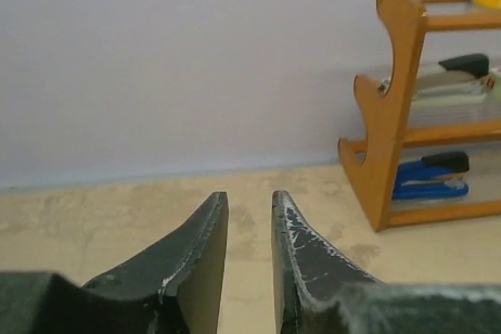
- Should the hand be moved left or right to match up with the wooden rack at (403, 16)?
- right
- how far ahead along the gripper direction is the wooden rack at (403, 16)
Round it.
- 30 centimetres
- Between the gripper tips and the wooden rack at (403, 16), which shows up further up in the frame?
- the wooden rack at (403, 16)
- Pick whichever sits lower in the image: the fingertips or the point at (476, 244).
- the point at (476, 244)
